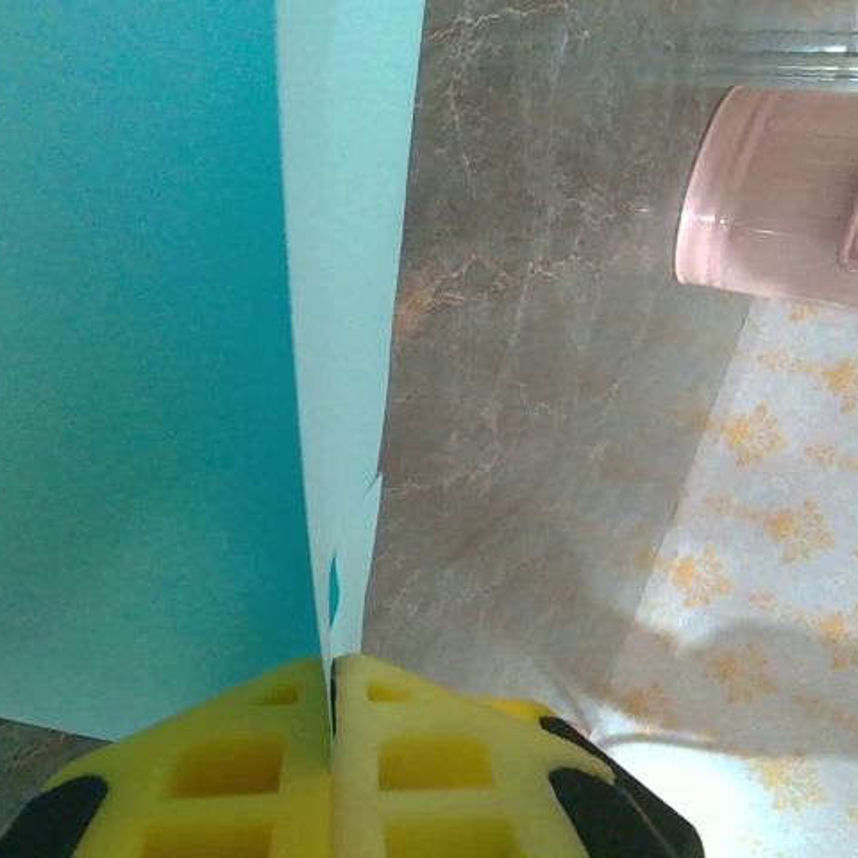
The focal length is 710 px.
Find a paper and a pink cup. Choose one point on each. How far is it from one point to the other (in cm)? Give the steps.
Paper: at (79, 358), depth ≈ 7.6 cm
Pink cup: at (805, 197), depth ≈ 28.3 cm
Difference across the image ≈ 23.4 cm
Depth difference = 28.3 − 7.6 = 20.7 cm
Distance = √(difference across the image² + depth difference²) = √(23.4² + 20.7²) = 31.2 cm
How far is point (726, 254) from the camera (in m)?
0.313
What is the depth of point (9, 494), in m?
0.080
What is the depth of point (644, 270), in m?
0.296
